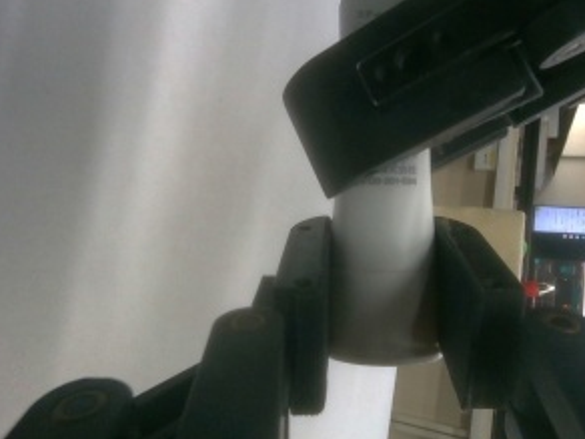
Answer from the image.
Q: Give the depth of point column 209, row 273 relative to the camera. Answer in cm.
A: Somewhere near 17 centimeters.
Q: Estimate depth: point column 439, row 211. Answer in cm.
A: I'd estimate 27 centimeters.
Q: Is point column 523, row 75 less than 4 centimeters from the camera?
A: no
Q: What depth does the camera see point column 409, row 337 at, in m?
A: Somewhere near 0.07 meters.
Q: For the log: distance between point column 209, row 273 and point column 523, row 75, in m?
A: Looks like 0.13 meters.
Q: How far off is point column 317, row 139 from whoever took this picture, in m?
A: 0.07 meters.
